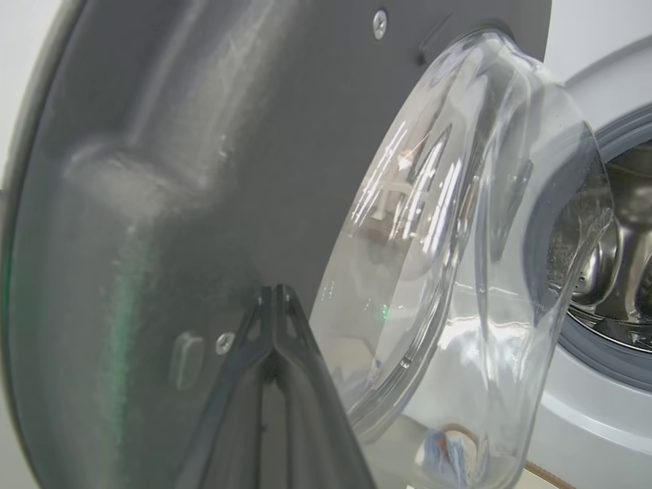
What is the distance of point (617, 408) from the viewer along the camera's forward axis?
1.423ft

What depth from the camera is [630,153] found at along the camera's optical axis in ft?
1.185

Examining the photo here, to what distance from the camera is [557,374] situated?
46.2 centimetres

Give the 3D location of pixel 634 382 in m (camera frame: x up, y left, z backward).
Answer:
(-0.161, -0.358, -0.421)

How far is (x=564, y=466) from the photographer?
480mm

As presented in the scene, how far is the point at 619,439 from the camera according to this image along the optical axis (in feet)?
1.426

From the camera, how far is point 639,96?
328 mm

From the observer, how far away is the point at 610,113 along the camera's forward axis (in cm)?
34.3

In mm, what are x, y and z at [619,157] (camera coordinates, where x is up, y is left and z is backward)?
(89, -297, -364)

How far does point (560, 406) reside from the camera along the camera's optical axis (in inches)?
18.14

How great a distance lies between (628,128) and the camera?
344mm

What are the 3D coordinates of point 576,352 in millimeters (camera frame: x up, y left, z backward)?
(-134, -308, -447)

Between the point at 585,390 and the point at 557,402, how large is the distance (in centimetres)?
3.5
